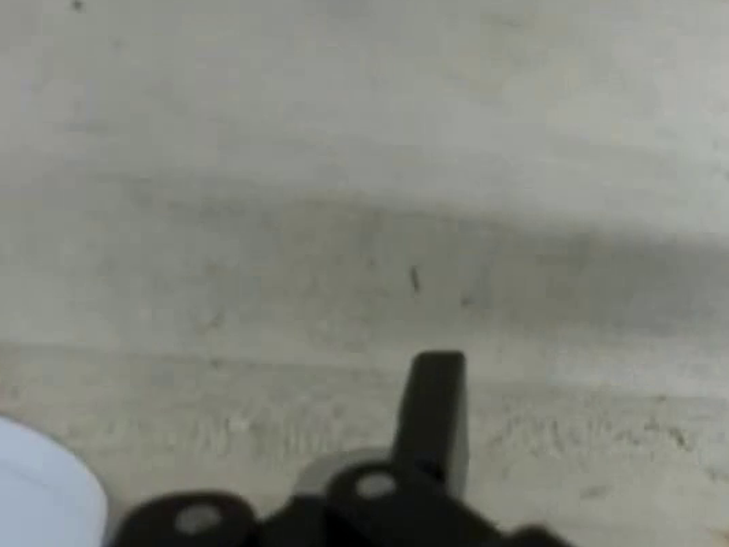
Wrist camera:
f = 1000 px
[request] Find the depth of the surface at [473, 151]. (Unit: centimetres) Digits only.
[reply] 17.9
[request] Find the depth of the surface at [571, 227]. (Unit: centimetres) Digits only.
[reply] 18.9
[request] Find the depth of the surface at [97, 170]. (Unit: centimetres) Digits only.
[reply] 18.7
[request] Find the depth of the surface at [523, 81]. (Unit: centimetres) Digits only.
[reply] 16.9
